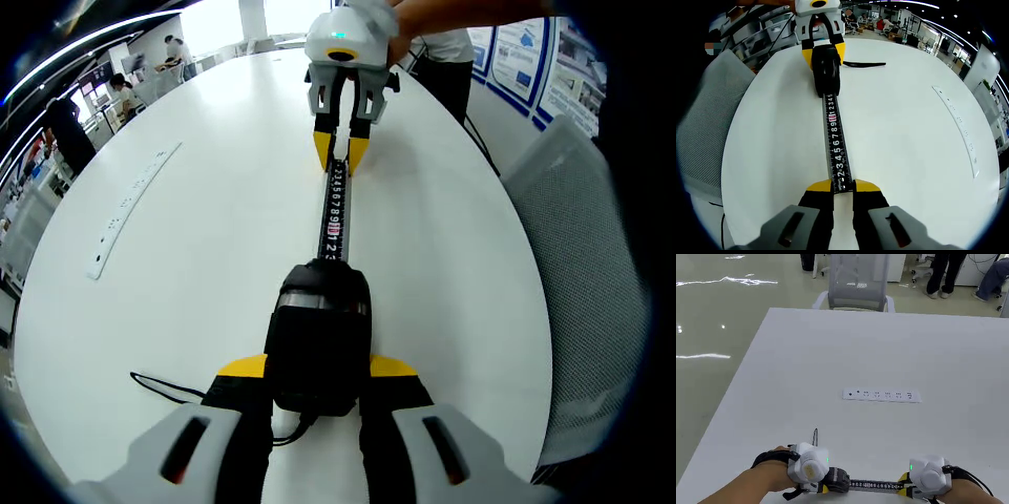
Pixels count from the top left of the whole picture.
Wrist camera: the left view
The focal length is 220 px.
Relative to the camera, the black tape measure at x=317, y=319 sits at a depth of 0.080 m.
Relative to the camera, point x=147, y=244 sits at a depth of 0.201 m.
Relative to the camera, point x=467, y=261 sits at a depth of 0.190 m.
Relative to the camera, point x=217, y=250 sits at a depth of 0.196 m.
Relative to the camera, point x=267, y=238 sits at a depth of 0.203 m.
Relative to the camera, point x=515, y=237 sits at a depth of 0.207 m.
